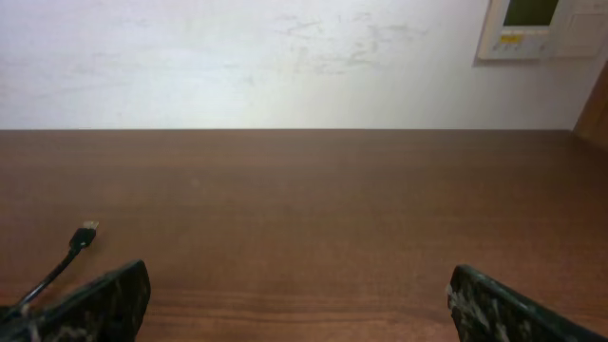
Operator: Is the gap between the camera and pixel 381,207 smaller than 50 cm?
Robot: yep
